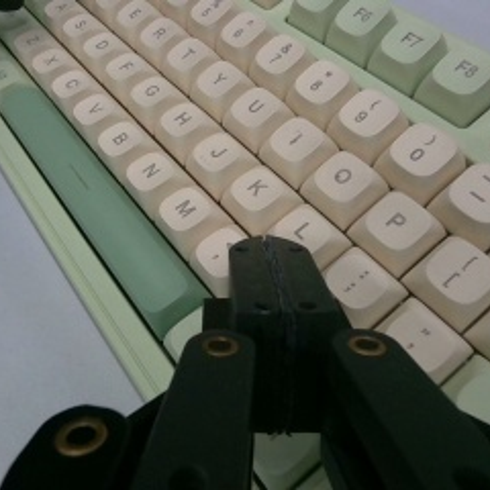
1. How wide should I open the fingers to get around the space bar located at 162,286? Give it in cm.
Best guess: 1.7 cm.
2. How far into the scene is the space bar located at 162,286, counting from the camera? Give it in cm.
About 11.8 cm from the camera.
